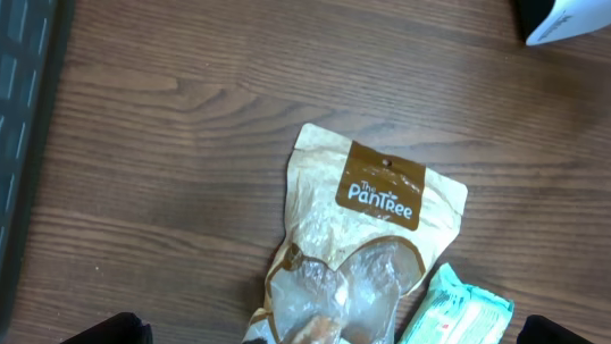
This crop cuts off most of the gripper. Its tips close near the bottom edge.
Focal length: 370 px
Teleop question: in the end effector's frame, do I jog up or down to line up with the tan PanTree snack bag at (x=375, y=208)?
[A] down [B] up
A
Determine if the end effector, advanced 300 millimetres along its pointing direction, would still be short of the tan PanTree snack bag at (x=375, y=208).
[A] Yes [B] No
B
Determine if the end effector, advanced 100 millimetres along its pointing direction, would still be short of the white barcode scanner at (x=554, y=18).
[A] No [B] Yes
B
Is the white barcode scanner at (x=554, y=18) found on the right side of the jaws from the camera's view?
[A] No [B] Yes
B
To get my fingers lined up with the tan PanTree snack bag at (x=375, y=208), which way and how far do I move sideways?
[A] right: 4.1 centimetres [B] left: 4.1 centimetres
A
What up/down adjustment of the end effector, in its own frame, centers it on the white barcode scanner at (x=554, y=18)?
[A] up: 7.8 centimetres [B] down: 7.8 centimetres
A
